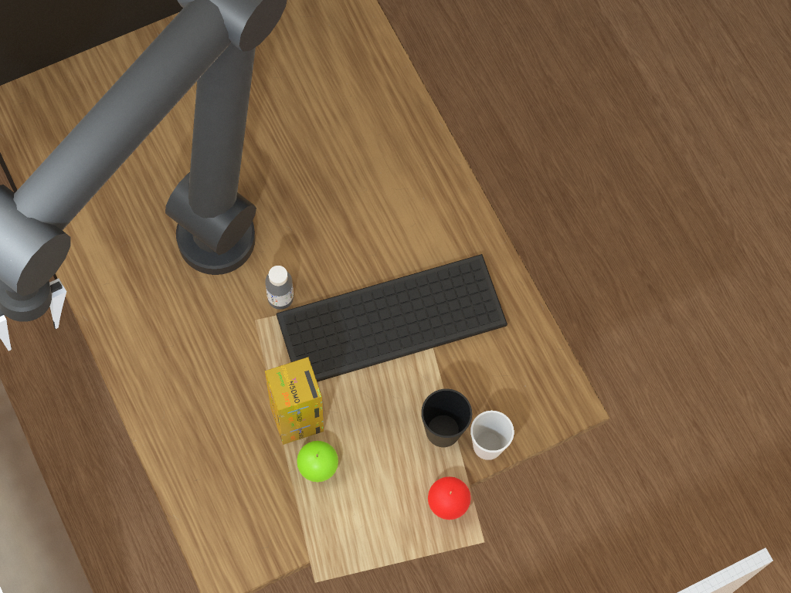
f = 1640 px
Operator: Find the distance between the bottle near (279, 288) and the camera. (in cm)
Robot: Around 262 centimetres.
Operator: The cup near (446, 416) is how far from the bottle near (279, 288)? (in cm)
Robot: Looks like 34 centimetres.
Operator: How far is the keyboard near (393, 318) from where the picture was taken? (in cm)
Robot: I'd say 268 centimetres.
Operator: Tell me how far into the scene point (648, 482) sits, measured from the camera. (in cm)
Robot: Point (648, 482) sits about 356 centimetres away.
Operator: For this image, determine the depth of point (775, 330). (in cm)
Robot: 369 centimetres, roughly.
